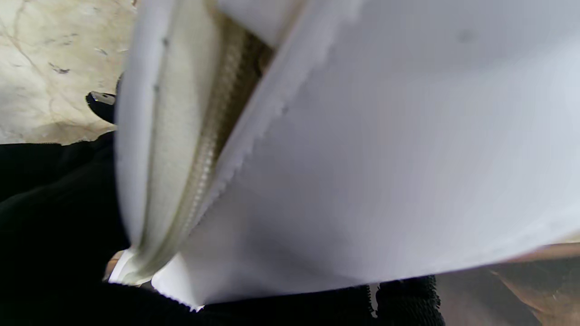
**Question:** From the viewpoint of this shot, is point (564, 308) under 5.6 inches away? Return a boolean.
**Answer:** False

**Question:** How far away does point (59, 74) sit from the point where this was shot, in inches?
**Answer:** Somewhere near 7.1 inches.

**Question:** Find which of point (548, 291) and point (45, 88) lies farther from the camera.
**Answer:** Probably point (548, 291).

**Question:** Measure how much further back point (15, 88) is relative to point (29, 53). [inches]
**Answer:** Roughly 1.0 inches.

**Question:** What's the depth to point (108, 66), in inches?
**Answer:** 6.8 inches.

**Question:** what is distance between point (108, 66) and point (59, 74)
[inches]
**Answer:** roughly 1.7 inches

